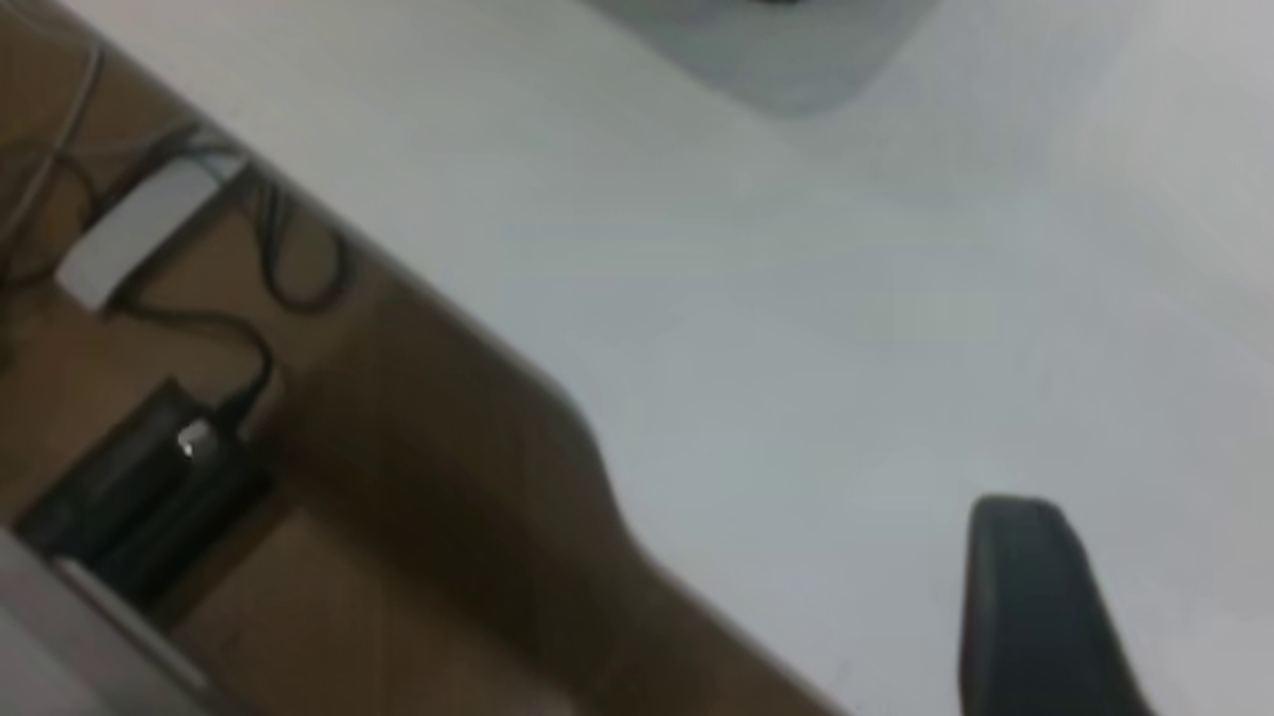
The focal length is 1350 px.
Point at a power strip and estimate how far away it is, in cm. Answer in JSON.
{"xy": [148, 235], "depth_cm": 137.0}
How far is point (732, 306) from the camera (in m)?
0.450
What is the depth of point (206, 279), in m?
1.370
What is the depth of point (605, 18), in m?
0.492
